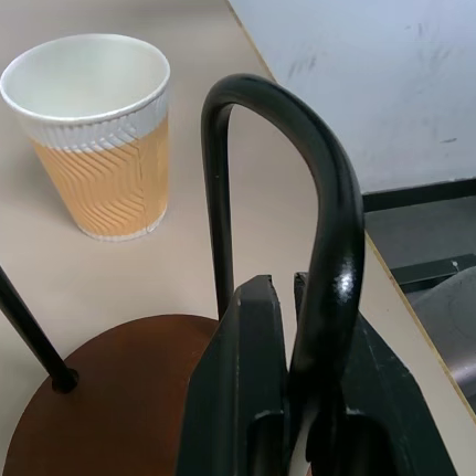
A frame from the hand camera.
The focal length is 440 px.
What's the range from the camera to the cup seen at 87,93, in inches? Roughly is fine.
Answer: 9in
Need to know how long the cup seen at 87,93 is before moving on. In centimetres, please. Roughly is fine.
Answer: 10cm
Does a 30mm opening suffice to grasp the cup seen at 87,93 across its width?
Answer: no
